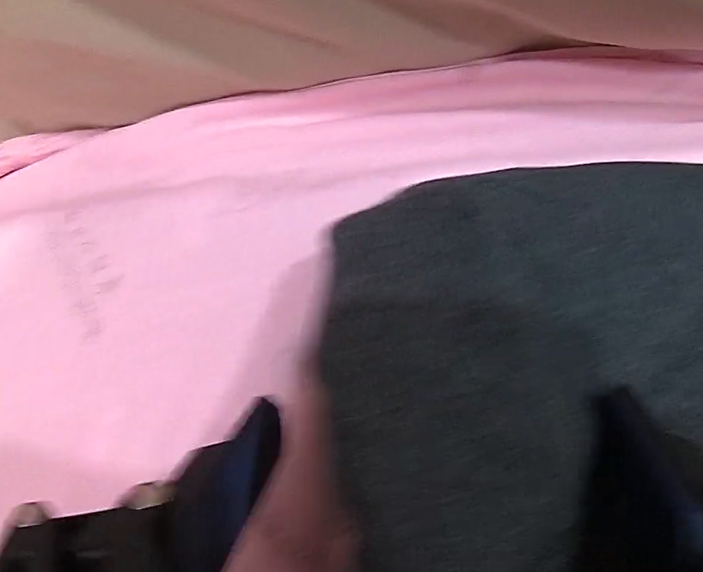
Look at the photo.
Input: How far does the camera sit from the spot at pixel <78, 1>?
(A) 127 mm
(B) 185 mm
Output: B
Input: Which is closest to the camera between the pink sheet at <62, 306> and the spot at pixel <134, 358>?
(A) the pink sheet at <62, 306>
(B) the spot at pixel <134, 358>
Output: B
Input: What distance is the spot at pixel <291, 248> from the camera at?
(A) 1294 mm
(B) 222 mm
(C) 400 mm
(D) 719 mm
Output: B
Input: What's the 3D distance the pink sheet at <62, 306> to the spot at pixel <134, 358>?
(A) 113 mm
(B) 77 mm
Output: B
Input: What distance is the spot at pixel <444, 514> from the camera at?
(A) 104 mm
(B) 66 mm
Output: A
